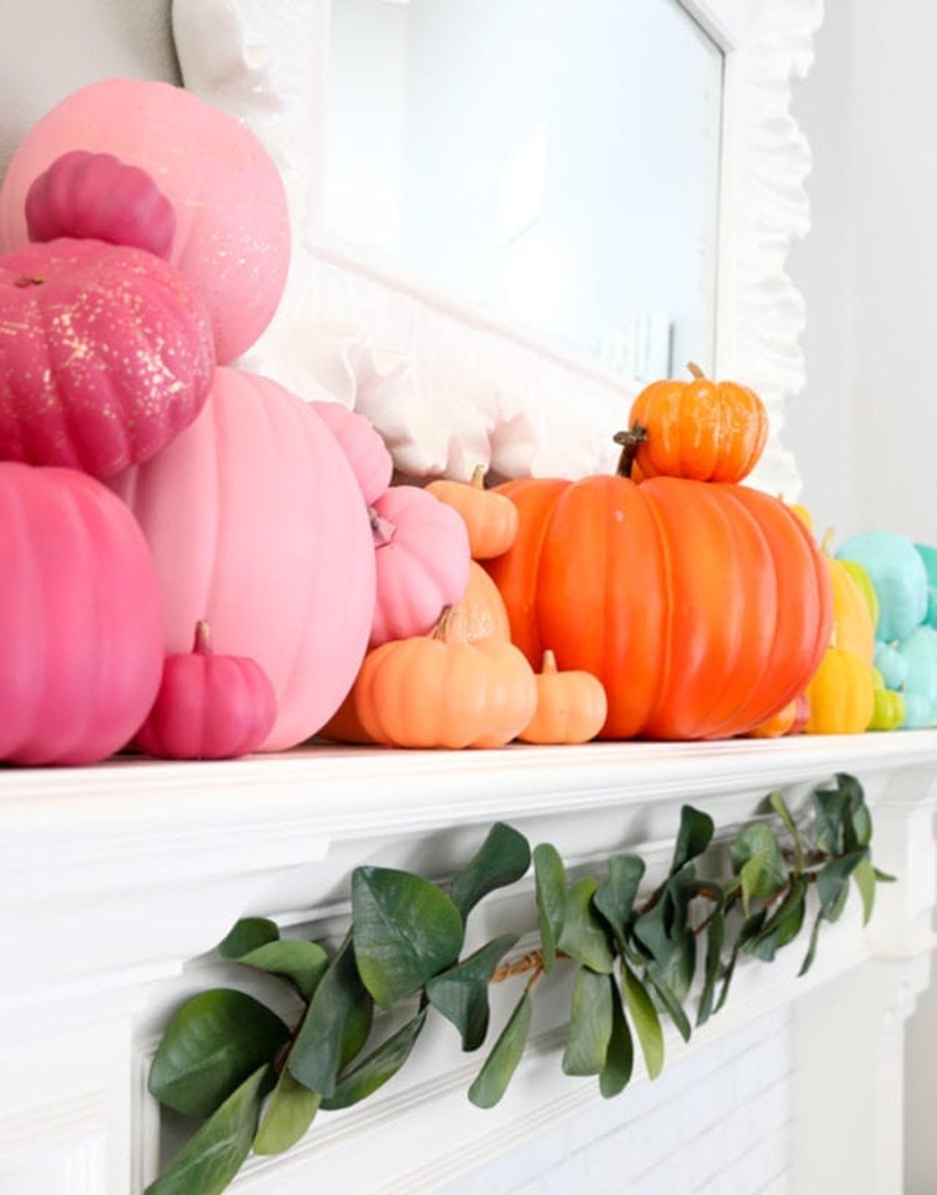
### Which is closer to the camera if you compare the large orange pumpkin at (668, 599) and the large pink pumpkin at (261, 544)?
Pretty sure it's the large pink pumpkin.

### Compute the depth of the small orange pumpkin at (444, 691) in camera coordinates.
Its depth is about 42.6 inches.

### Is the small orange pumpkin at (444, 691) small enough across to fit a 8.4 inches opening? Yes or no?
yes

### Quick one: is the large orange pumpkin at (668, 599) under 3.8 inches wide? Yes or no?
no

